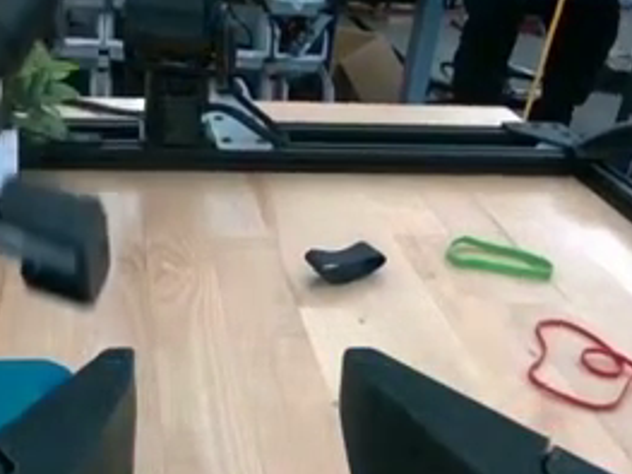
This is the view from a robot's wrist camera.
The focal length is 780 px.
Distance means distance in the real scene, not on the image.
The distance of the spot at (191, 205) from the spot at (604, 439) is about 0.32 m.
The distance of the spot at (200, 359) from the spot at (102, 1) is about 1.79 m.
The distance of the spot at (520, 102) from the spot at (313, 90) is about 0.83 m.
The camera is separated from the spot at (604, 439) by 0.43 m.
